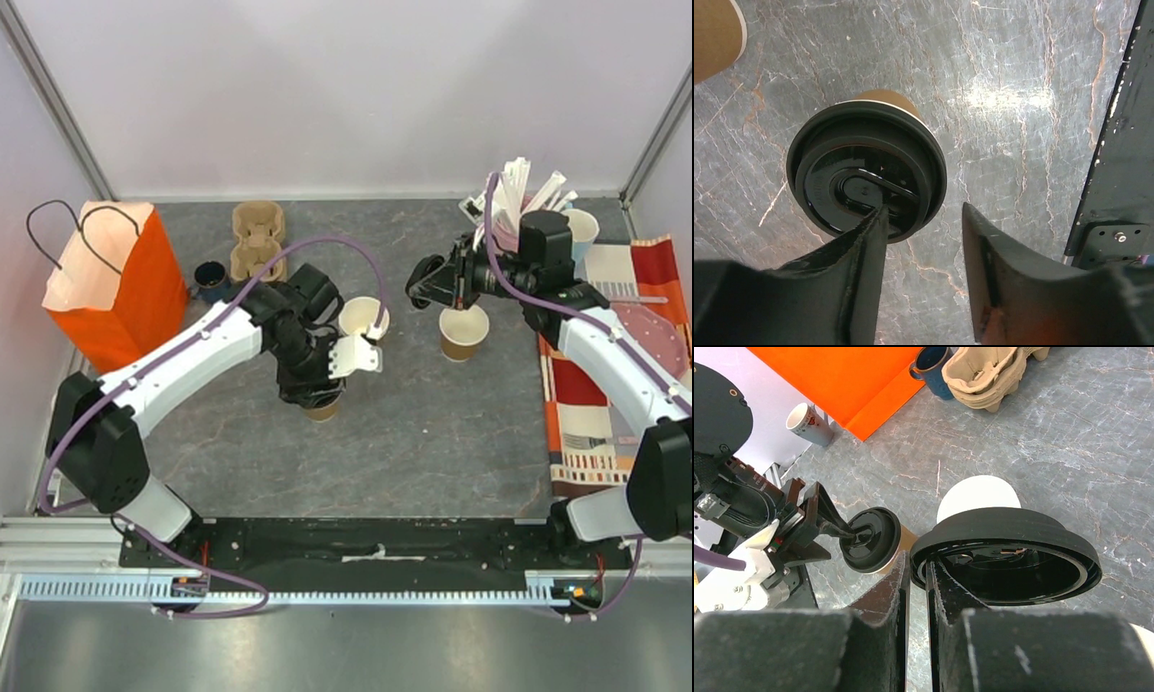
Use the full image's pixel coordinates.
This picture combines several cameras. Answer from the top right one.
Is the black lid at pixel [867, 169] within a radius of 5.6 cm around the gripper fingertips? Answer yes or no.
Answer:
Yes.
